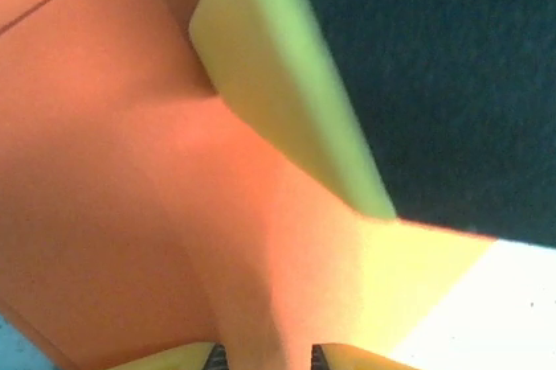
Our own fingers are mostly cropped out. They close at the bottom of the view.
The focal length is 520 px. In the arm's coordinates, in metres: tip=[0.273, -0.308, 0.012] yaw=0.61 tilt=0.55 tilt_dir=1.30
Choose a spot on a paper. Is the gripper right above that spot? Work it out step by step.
Paper: pixel (73, 126)
Going straight down, the gripper lands at: (258, 359)
Offset right in the image ≈ -0.030 m
Offset up in the image ≈ 0.044 m
Image right, in the arm's axes = (cos(yaw), sin(yaw)) = (cos(0.61), sin(0.61)) = (0.820, 0.573)
Image up, in the arm's axes = (-sin(yaw), cos(yaw)) = (-0.573, 0.820)
Move = offset right × image right + offset up × image up = -0.030 × (0.820, 0.573) + 0.044 × (-0.573, 0.820) = (-0.050, 0.019) m
Goal = tip + move = (0.273, -0.308) + (-0.050, 0.019) = (0.223, -0.289) m
Length of the move = √((-0.050)² + 0.019²) = 0.053 m
Lined up (within 0.02 m)? 0.053 ≥ 0.02, so no
